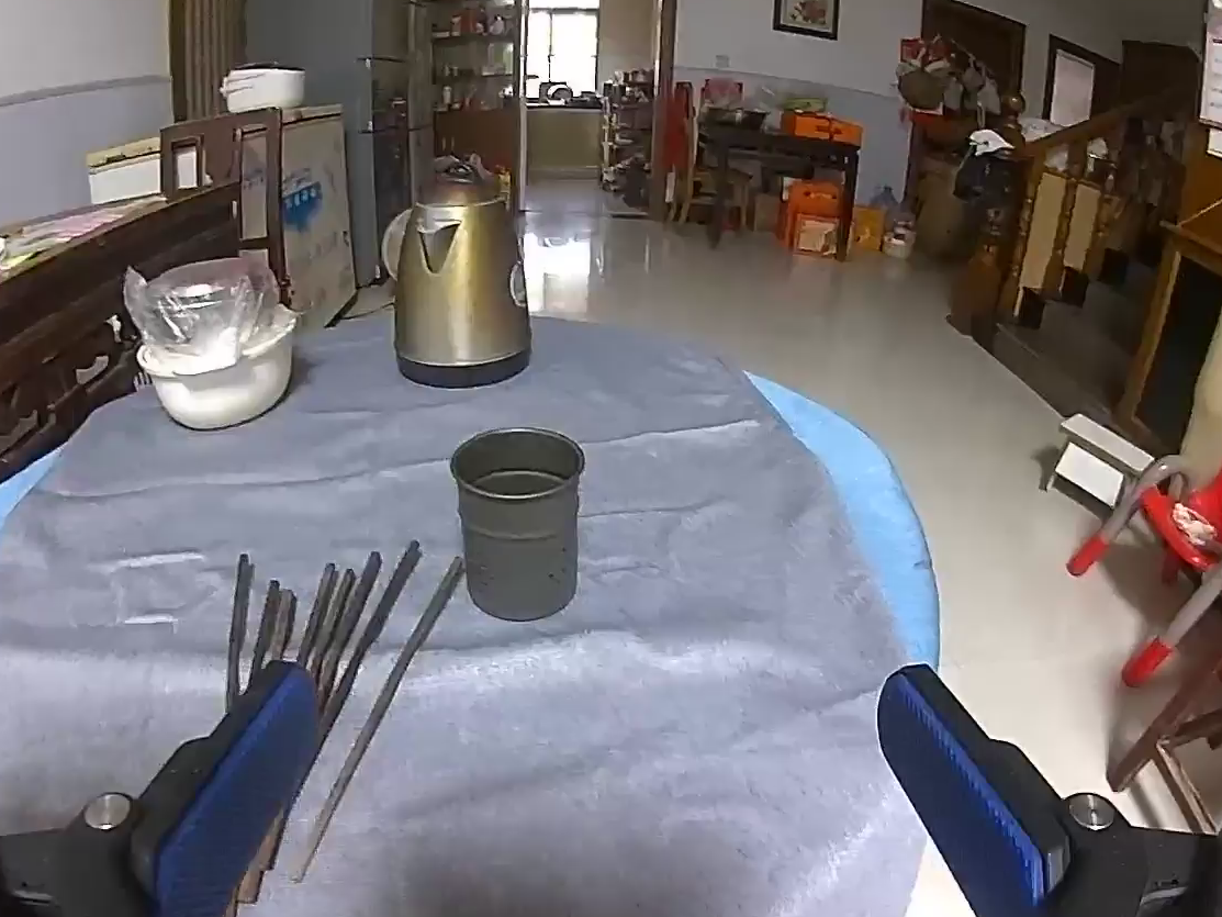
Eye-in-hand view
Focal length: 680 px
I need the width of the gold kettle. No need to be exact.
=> 5 inches.
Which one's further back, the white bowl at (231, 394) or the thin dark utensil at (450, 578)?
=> The white bowl.
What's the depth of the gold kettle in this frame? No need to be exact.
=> 27 inches.
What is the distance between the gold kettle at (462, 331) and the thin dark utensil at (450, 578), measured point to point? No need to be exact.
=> 13 inches.
